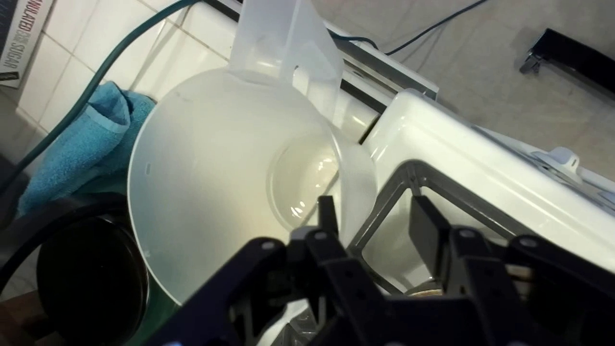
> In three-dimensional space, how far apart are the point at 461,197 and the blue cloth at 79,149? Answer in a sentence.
The blue cloth at 79,149 lies at a distance from the point at 461,197 of about 38.3 cm.
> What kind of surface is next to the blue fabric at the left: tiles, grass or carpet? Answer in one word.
Tiles
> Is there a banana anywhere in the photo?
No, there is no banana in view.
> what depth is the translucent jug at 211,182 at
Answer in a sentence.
The translucent jug at 211,182 is at a depth of 24.7 cm.
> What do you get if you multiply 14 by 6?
84
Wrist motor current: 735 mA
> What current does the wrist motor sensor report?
735 mA
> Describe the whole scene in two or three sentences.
A black gripper reaches in from the bottom of the view, over a large translucent plastic jug tilted on its side. A blue cloth lies on white tiles to the left, and a white appliance with a dark-rimmed opening is on the right. Dark cables and a grey floor can be seen around them.
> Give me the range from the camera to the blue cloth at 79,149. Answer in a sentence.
The depth of the blue cloth at 79,149 is 36.1 cm.
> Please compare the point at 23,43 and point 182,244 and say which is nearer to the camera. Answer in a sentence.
In the comparison between the point at 23,43 and point 182,244, the closer to the camera is point 182,244.
